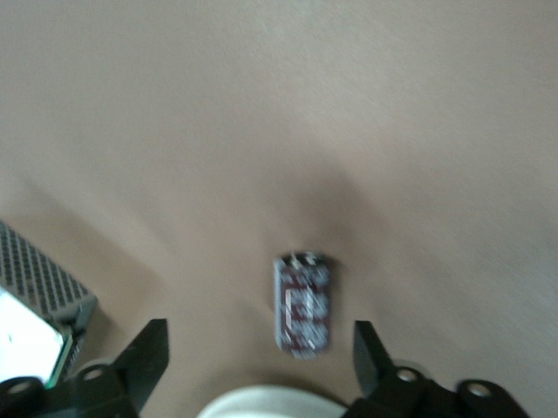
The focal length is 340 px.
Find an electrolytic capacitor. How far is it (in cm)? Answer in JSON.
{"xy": [303, 305], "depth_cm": 16.5}
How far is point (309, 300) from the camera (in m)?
0.164
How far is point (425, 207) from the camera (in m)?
0.165
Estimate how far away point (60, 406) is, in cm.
10.0
